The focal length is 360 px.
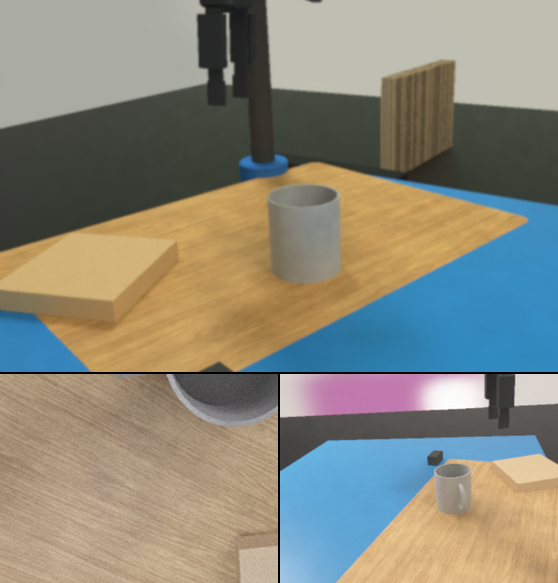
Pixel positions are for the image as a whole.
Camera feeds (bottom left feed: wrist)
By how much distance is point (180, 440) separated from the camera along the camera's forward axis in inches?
12.34

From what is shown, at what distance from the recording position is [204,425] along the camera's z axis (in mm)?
307

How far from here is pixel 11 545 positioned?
360 millimetres

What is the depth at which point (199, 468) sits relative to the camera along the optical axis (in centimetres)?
31.9

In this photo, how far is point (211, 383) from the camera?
0.960ft

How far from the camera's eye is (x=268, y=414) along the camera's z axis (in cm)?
21.0

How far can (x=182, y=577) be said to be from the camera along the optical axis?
0.355 meters
